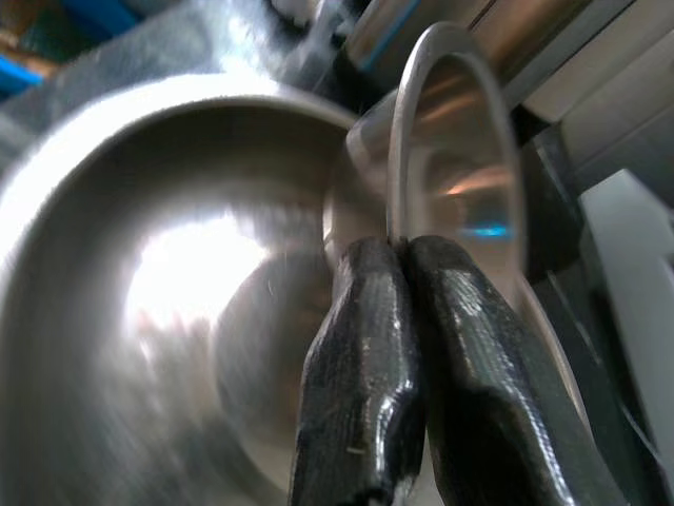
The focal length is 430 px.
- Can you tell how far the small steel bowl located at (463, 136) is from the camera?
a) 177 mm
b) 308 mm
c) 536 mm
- a) 177 mm
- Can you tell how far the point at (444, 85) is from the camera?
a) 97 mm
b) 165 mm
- b) 165 mm
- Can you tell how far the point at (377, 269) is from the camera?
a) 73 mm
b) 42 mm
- a) 73 mm
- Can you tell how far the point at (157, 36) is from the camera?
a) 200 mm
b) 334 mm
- a) 200 mm
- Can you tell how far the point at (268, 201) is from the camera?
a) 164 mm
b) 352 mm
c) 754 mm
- a) 164 mm
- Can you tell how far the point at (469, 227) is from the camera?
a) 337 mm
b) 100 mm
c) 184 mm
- c) 184 mm
